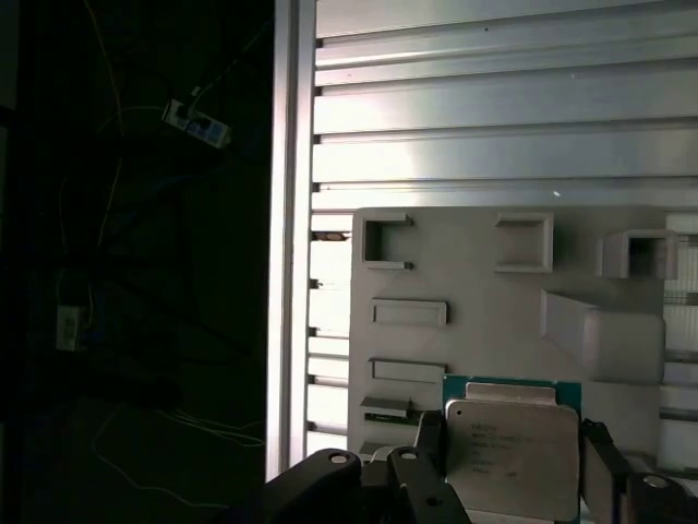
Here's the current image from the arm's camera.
Which of these two is further from the camera: the cpu located at (507, 438), the tray located at (458, 251)? the tray
In this picture, how far from the camera is the spot at pixel (134, 195)? 1.329 m
For this photo, is the spot at pixel (36, 463) or the spot at pixel (304, 247) closer to the camera? the spot at pixel (304, 247)
I wonder if the spot at pixel (622, 468) is further away from the camera than the spot at pixel (615, 238). Write 1 for yes and 0 for no. 0
